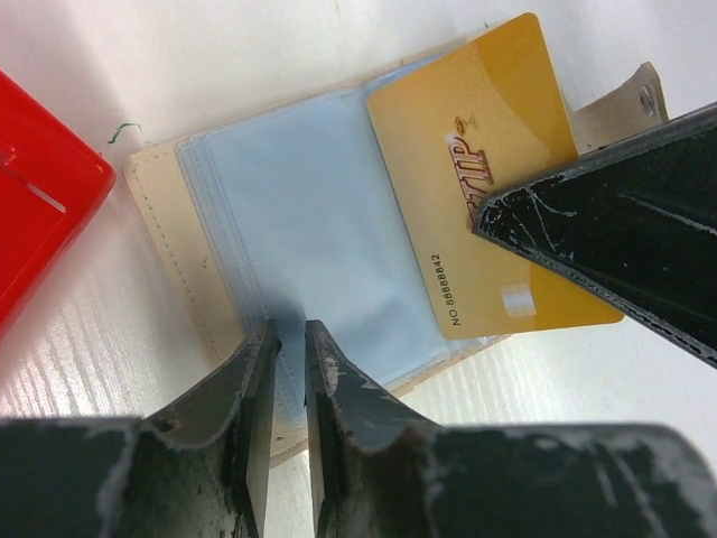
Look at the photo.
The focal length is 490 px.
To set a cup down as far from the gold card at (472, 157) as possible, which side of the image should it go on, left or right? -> left
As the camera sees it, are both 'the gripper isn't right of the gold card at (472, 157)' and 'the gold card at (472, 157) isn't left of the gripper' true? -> yes
